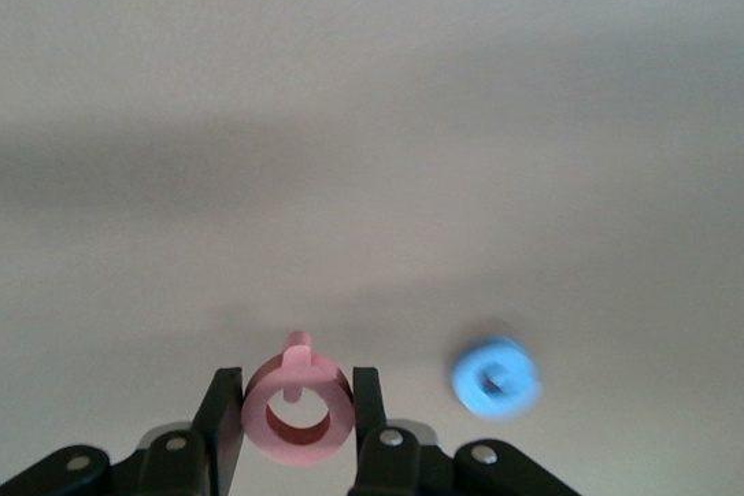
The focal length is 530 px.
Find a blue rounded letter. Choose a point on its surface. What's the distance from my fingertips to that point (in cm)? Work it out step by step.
Where the fingertips would meet: at (295, 395), depth ~ 16.4 cm
Blue rounded letter: at (495, 377), depth ~ 20.9 cm
Forward = object depth - fingertip depth = 20.9 - 16.4 = 4.5 cm
Right of the fingertips ~ 7.6 cm
Down from the fingertips ~ 1.0 cm
Distance = sqrt(forward**2 + right**2 + down**2) = sqrt(4.5**2 + 7.6**2 + 1.0**2) = 8.9 cm
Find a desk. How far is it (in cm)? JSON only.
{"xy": [328, 77], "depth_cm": 17.6}
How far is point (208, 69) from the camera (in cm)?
17.3
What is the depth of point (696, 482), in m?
0.240
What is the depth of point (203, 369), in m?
0.207
